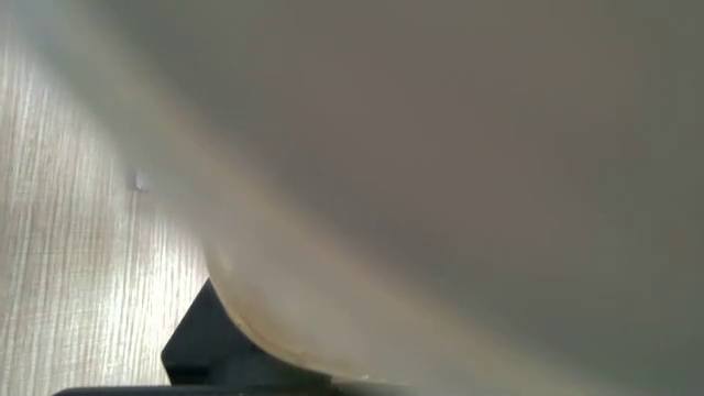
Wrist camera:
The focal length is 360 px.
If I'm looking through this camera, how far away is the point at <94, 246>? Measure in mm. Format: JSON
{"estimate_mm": 286}
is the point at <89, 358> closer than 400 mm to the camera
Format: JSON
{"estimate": true}
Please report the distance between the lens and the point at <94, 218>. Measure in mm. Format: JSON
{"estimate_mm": 289}
